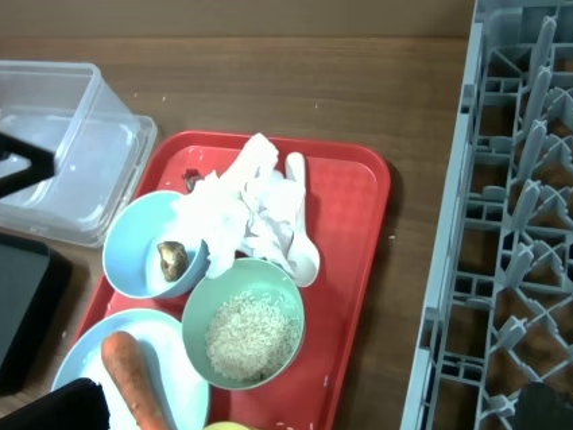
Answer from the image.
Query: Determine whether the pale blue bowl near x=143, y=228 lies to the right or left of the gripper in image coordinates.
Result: left
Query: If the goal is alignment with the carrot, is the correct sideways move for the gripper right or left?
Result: left
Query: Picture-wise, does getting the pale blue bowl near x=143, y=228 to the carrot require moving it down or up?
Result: down
